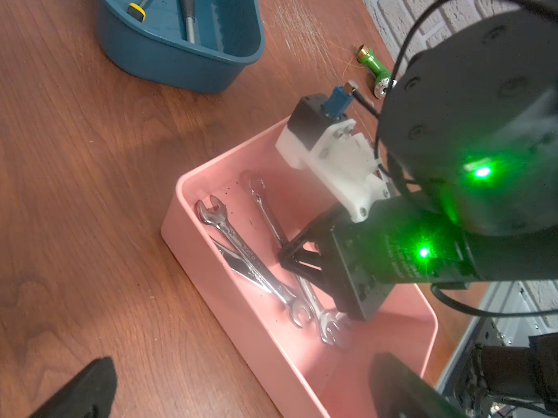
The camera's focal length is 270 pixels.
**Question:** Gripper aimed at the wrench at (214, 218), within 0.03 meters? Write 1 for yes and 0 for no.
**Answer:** 0

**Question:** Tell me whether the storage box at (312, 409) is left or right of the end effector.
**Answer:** From what I can see, right.

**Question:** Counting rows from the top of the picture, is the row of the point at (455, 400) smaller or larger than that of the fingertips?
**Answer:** The row number is larger for the point at (455, 400).

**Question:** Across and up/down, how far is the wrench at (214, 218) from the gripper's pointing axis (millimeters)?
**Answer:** Aligning the claw with the wrench at (214, 218) in the gripper's frame takes 31 millimeters left and 40 millimeters down.

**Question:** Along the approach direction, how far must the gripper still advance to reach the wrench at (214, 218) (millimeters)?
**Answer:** 163 millimeters.

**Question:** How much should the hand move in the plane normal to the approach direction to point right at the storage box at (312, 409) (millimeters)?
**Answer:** The gripper should go 42 millimeters right and 104 millimeters down.

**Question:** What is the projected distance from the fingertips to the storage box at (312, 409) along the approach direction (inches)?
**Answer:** That'd be 1.6 inches.

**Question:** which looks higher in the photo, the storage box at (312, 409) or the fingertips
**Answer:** The fingertips are higher in the photo.

